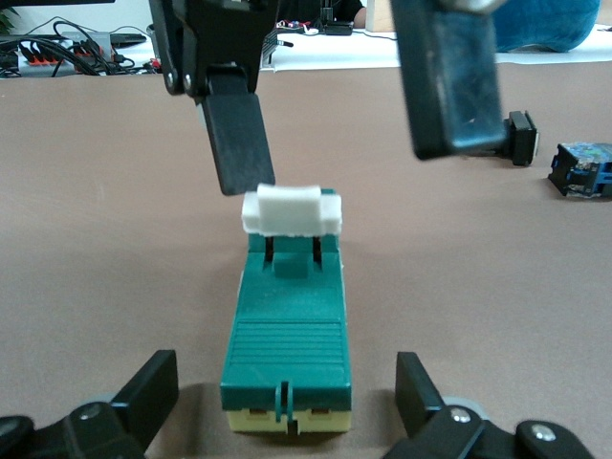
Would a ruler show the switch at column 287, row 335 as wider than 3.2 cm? yes
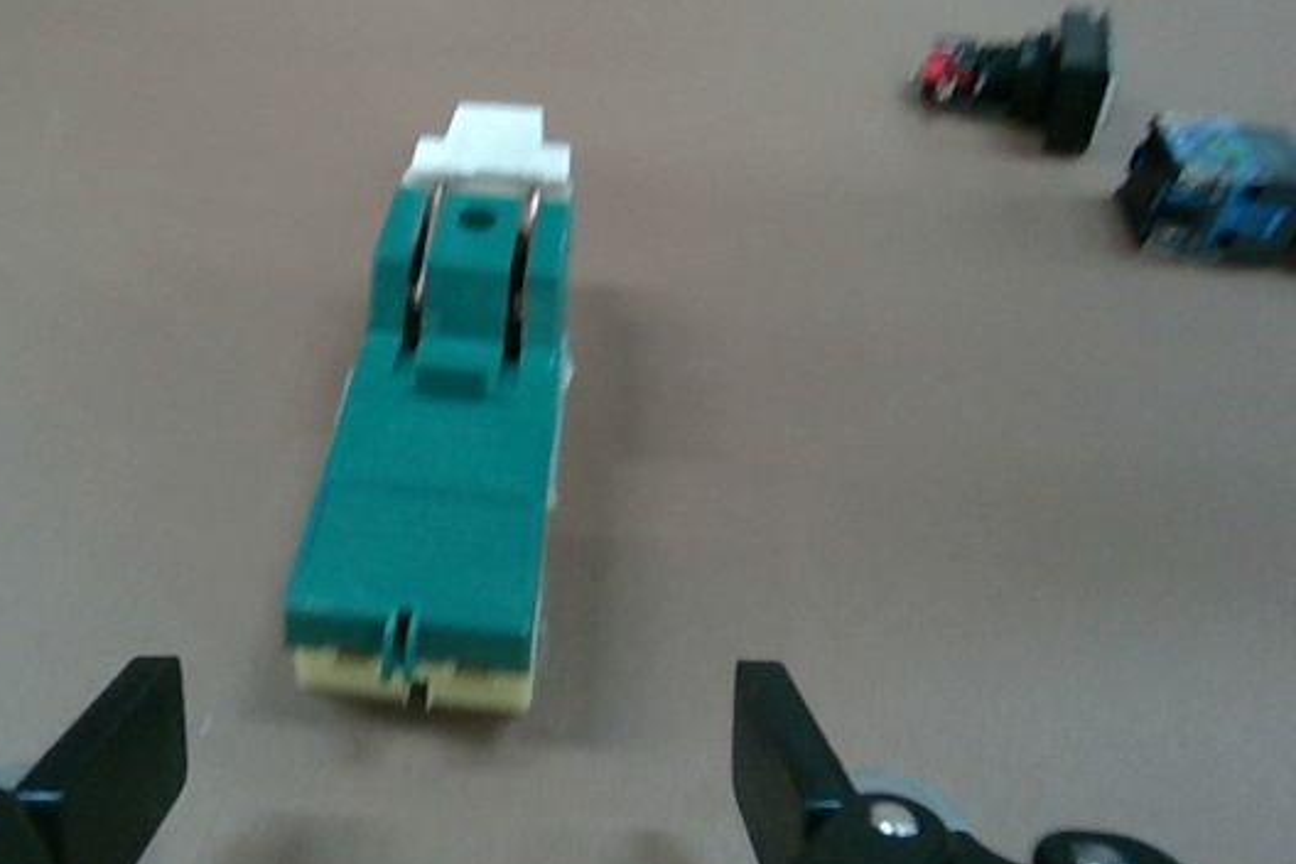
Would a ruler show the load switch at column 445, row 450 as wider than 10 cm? no
